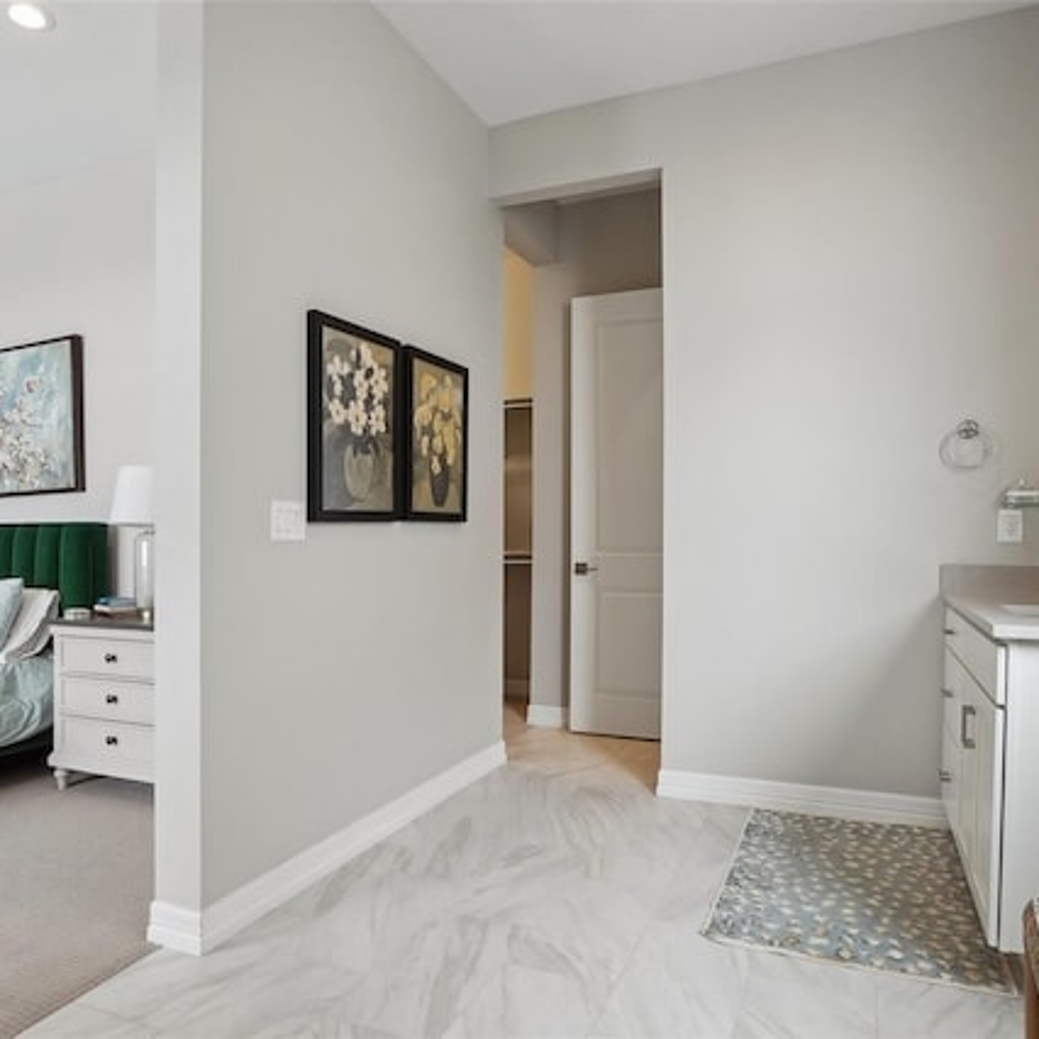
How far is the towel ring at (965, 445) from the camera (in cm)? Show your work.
Edges: (966, 418), (966, 471)
Real span ≈ 19.1 cm
Span in the image = 471 − 418 = 53 px
Focal length ≈ 840 px
Distance = focal length × real span ÷ span in the image = 840 × 19.1 ÷ 53 = 302.7 cm
